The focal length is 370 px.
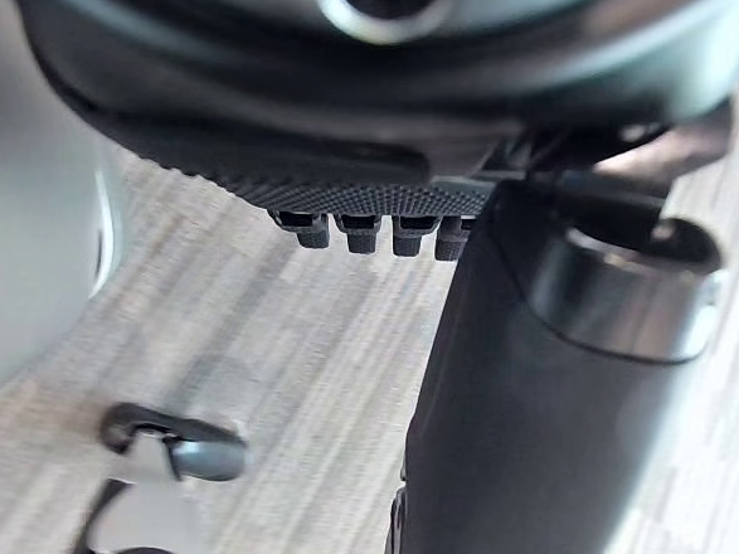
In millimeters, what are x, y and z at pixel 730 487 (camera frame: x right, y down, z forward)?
(1181, 688, 1083)

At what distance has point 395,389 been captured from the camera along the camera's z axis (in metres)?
0.677

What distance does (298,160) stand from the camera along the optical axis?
5.0 cm

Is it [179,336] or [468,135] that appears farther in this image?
[179,336]

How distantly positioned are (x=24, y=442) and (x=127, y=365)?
145 mm

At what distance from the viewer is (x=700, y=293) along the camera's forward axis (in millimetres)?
40

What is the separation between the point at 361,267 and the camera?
66.4cm

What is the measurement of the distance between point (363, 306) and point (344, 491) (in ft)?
1.065

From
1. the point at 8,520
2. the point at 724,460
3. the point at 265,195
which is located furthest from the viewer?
the point at 724,460

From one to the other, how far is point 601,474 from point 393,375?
650 millimetres

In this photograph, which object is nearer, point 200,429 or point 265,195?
point 265,195

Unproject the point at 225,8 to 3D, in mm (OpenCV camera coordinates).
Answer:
(-14, -27, 41)

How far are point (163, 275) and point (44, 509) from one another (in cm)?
33.5

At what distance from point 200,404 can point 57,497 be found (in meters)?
0.198

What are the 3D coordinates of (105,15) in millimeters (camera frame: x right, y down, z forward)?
(-26, -26, 40)

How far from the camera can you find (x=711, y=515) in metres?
1.044

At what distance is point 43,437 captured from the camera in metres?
0.495

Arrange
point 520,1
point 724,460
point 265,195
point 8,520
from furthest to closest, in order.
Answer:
point 724,460 → point 8,520 → point 265,195 → point 520,1

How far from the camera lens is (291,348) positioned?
614 millimetres

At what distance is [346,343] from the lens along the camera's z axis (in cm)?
64.8

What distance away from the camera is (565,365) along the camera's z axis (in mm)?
45

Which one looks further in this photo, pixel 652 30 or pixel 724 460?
pixel 724 460

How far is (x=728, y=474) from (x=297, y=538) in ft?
4.530
